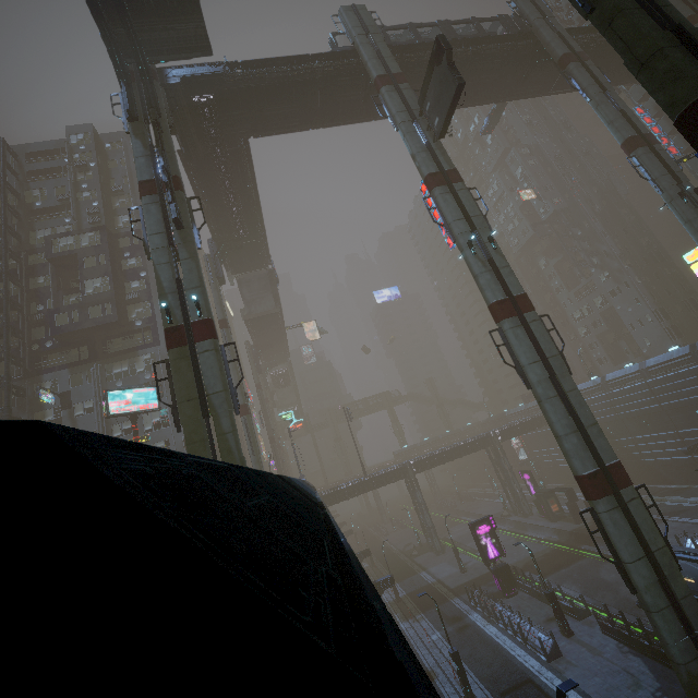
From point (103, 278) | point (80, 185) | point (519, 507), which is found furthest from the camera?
point (519, 507)

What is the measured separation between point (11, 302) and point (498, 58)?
170 feet

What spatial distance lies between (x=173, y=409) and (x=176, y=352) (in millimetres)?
2516

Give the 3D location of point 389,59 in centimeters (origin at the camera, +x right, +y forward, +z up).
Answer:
(288, 2458, 2039)

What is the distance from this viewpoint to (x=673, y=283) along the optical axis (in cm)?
5416

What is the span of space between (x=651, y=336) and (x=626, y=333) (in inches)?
269

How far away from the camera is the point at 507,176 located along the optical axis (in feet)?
228

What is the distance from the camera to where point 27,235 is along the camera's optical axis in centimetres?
3847

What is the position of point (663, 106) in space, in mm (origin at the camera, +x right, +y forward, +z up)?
(8389, 9305, 6470)

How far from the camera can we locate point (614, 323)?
59438mm

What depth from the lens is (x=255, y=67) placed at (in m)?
25.2

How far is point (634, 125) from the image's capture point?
24500mm

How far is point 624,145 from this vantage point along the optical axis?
24.5 meters

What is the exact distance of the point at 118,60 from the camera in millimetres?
20094

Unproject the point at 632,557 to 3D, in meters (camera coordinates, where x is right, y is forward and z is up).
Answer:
(11.75, 14.48, -8.67)

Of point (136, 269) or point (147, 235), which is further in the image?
point (136, 269)

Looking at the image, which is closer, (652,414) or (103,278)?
(103,278)

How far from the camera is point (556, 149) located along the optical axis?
6238 centimetres

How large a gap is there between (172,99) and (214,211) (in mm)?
11353

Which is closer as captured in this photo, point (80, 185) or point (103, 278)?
point (103, 278)

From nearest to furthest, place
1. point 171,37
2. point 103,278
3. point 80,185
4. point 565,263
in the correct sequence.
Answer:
point 171,37
point 103,278
point 80,185
point 565,263

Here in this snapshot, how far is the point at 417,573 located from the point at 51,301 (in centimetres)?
5021

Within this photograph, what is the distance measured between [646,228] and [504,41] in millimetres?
48884
